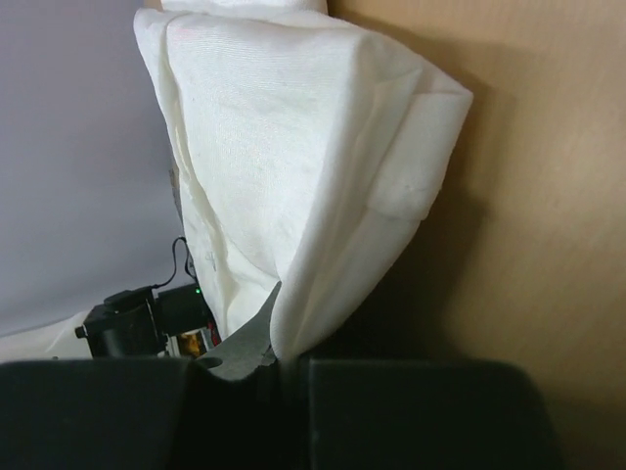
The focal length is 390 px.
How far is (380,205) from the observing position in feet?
0.25

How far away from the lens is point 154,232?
0.76 meters

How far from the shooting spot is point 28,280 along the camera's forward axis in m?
0.70

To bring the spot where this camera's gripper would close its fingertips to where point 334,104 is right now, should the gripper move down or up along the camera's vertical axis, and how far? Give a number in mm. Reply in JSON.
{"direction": "up", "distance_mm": 45}

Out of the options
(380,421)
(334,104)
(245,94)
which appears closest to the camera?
(380,421)

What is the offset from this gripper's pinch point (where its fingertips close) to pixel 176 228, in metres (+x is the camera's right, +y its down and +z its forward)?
(-0.275, -0.038, 0.632)

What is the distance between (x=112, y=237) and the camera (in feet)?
2.39

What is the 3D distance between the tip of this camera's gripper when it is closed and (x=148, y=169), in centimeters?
62.1

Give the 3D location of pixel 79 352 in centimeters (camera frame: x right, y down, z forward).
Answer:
(-27.0, 13.1, 44.0)

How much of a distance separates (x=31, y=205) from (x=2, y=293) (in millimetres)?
194

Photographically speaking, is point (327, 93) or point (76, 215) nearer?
point (327, 93)

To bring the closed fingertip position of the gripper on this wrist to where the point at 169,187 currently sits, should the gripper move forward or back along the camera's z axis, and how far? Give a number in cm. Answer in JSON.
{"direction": "forward", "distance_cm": 57.0}

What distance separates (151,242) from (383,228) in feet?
2.54

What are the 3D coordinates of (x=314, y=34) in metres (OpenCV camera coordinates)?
(0.000, -0.041, 0.078)

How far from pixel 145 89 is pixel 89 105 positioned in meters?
0.09

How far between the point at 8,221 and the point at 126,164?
20.7 centimetres

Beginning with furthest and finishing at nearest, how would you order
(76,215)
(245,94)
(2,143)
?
(76,215) > (2,143) > (245,94)

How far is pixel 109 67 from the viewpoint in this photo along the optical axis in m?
0.56

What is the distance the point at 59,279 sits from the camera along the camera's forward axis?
72.8cm

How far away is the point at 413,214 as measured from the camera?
0.08m

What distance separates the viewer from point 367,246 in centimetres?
8.1

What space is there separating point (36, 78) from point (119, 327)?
373 millimetres

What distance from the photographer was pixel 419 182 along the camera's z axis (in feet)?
0.24

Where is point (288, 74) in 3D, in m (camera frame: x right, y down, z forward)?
(-0.006, -0.036, 0.085)

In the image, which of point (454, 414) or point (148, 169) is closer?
point (454, 414)

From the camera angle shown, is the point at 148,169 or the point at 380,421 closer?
the point at 380,421
